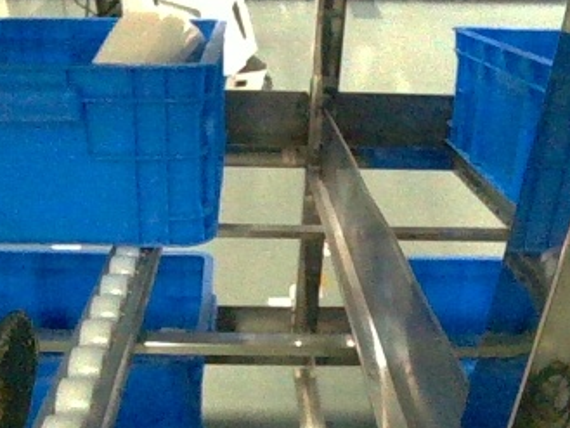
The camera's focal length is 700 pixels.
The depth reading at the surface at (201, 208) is 23.7 in.
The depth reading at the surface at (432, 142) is 39.2 in.
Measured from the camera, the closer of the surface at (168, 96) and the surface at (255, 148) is the surface at (168, 96).
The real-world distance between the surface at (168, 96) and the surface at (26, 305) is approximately 28.9 in.
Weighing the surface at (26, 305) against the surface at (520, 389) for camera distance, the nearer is the surface at (520, 389).
